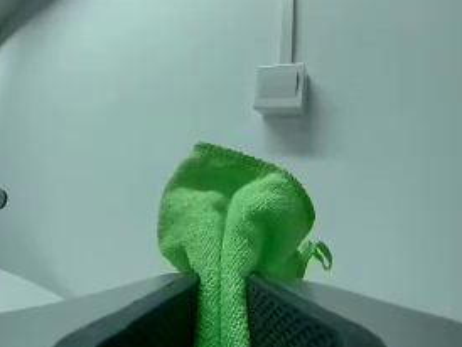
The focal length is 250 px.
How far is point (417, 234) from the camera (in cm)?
32.4
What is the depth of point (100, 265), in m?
0.602
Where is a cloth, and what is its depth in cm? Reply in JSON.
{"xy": [223, 314], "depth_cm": 9.8}
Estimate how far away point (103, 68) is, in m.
0.781
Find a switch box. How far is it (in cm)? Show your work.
Location: (279, 86)
Edge pixels: (255, 89), (307, 89)
Size in the image = 307 - 255 = 52 px
Physical size ≈ 9.2 cm
Depth = focal length * physical size / size in the image = 250 * 9.2 / 52 = 44.2 cm
